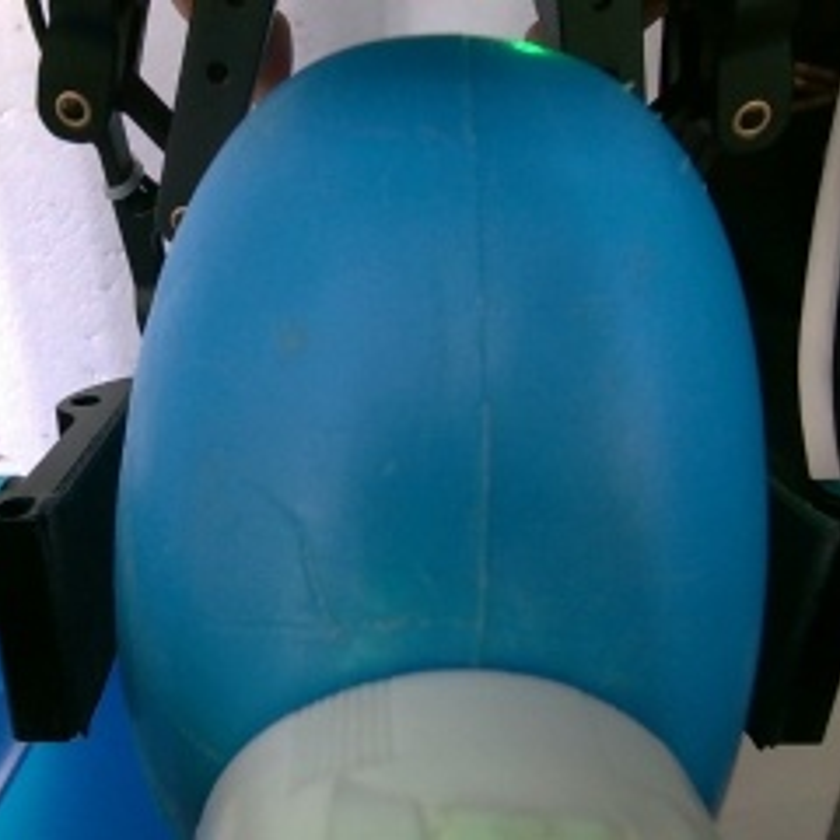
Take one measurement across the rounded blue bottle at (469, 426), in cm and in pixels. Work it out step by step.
Real size ~ 5.4 cm
Opposite edges: (126, 444), (759, 411)
Apparent size = sqrt((759 - 126)**2 + (444 - 411)**2) = 634 px
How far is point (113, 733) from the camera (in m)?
0.27
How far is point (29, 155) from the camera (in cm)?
26.1
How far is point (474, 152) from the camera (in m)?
0.06
